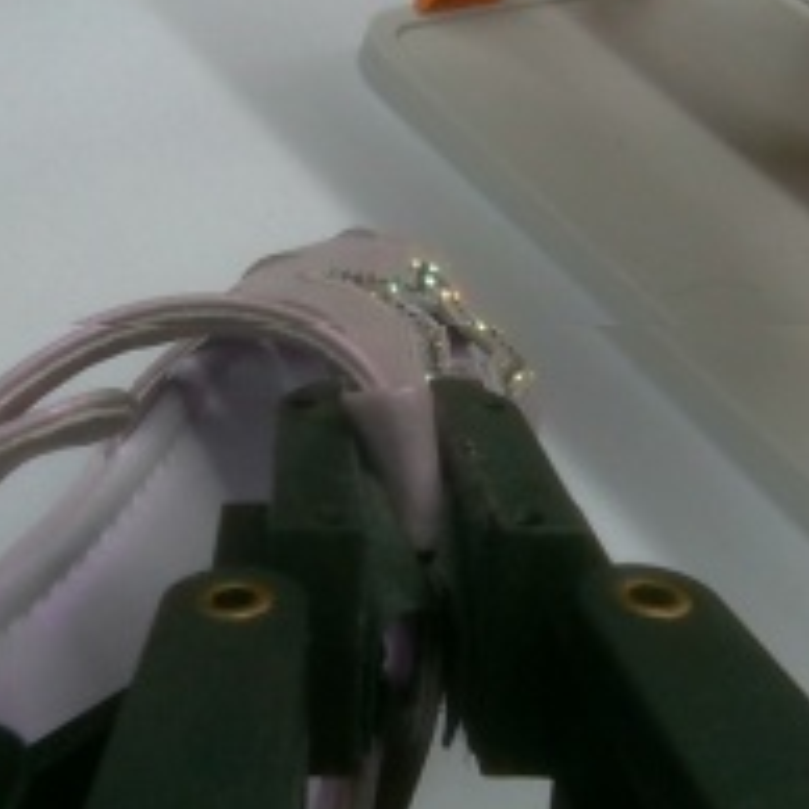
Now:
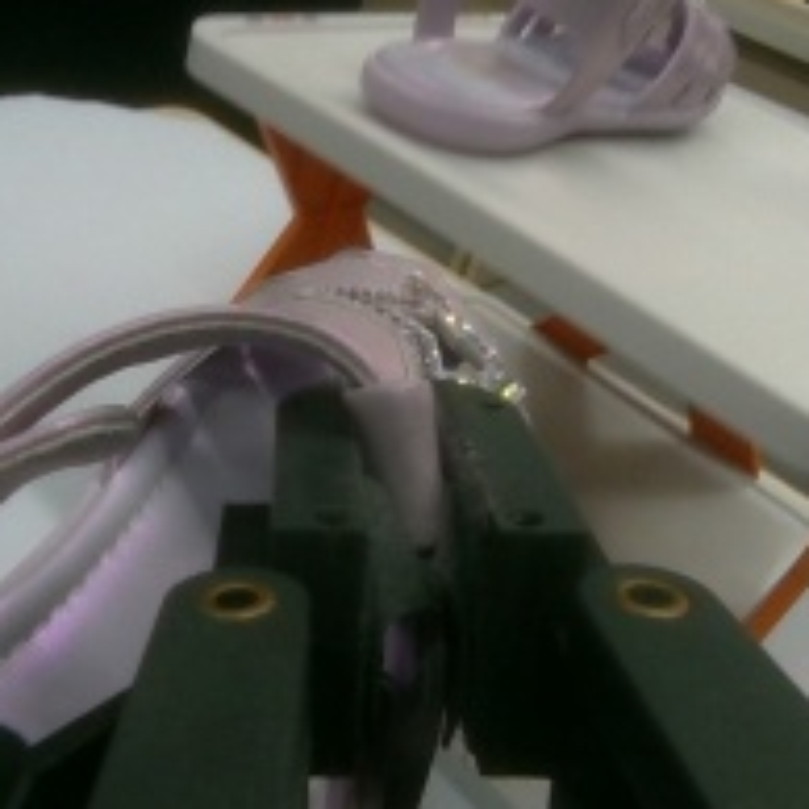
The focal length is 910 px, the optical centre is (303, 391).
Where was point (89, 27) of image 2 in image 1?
out of view
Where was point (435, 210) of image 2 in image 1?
out of view
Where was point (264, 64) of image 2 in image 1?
out of view
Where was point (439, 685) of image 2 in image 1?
on the gripper
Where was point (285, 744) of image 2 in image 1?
on the gripper
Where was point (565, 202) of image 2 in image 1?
out of view
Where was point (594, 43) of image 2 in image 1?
out of view
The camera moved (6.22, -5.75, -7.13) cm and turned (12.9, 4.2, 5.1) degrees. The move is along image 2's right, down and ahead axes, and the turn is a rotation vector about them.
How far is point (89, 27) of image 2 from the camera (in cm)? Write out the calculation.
In image 1: out of view, so can't triangulate
Depth: about 133.7 cm
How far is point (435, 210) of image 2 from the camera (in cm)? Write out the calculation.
In image 1: out of view, so can't triangulate
Depth: about 23.4 cm
